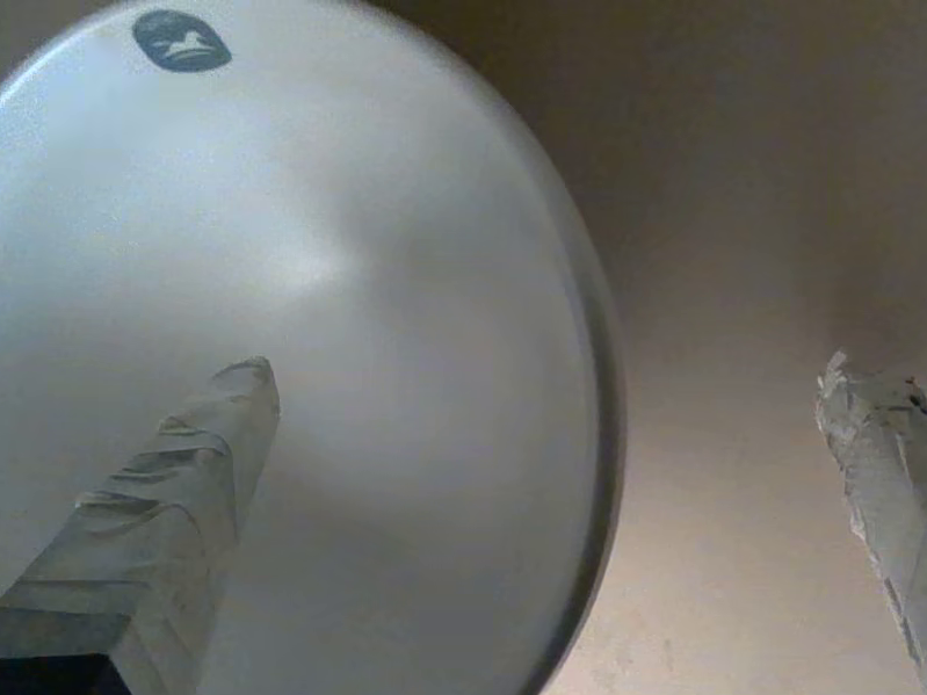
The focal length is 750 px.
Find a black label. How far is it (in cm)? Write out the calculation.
Pixel: (175, 36)
Opposite edges: (137, 41), (222, 41)
Size in the image = 222 - 137 = 85 px
Real size ≈ 1.2 cm
Distance from the camera = focal length · real size / size in the image = 750 · 1.2 / 85 = 10.6 cm
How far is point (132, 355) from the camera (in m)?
0.138
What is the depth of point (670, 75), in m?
0.144
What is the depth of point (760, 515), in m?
0.145
